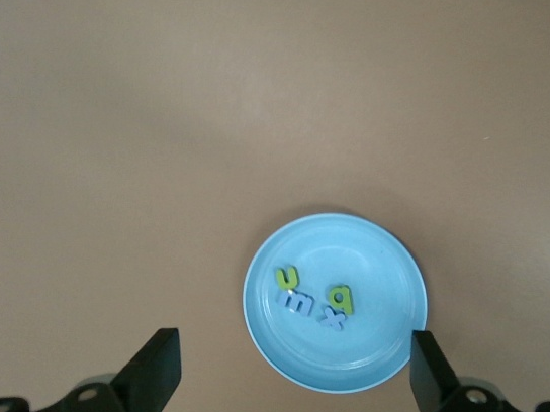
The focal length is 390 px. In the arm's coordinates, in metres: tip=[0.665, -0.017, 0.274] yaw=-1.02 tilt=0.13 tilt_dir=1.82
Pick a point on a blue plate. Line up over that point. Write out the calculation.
Blue plate: at (335, 249)
Where the gripper would land: (341, 247)
Gap right in the image ≈ -0.007 m
Gap up in the image ≈ -0.002 m
Image right, in the arm's axes = (cos(yaw), sin(yaw)) = (cos(-1.02), sin(-1.02)) = (0.523, -0.852)
Image up, in the arm's axes = (-sin(yaw), cos(yaw)) = (0.852, 0.523)
Move = gap right × image right + gap up × image up = -0.007 × (0.523, -0.852) + (-0.002) × (0.852, 0.523) = (-0.005, 0.005) m
Goal = tip + move = (0.665, -0.017) + (-0.005, 0.005) = (0.660, -0.012) m
Distance to move = √((-0.005)² + 0.005²) = 0.007 m
Lined up before the move (within 0.02 m)? 0.007 < 0.02, so yes
